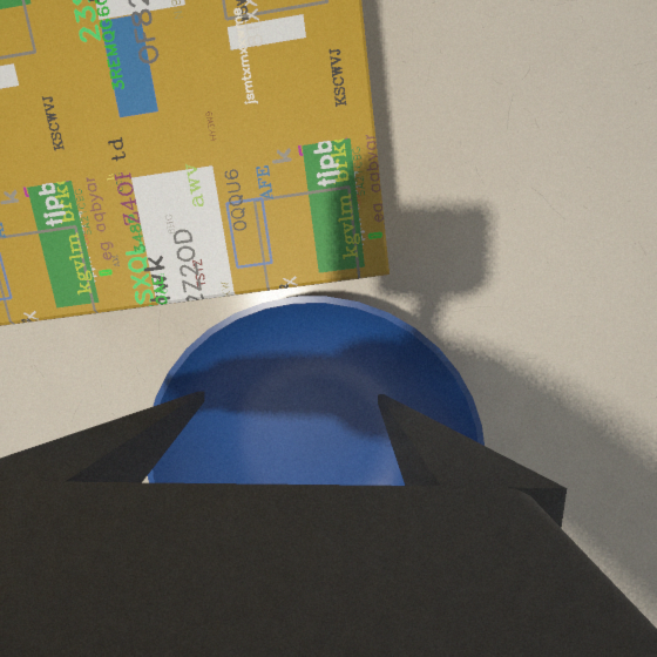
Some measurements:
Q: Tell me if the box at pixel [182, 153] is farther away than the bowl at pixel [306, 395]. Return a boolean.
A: false
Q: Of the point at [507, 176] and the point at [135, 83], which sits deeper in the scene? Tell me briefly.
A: The point at [507, 176], by depth.
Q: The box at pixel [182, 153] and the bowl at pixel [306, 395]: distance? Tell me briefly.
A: Looks like 137 millimeters.
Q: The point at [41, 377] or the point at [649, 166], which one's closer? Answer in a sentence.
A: The point at [649, 166] is nearer.
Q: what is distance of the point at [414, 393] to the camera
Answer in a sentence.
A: The point at [414, 393] sits about 177 millimeters away.
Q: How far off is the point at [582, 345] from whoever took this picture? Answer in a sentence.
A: The camera is 184 millimeters from the point at [582, 345].
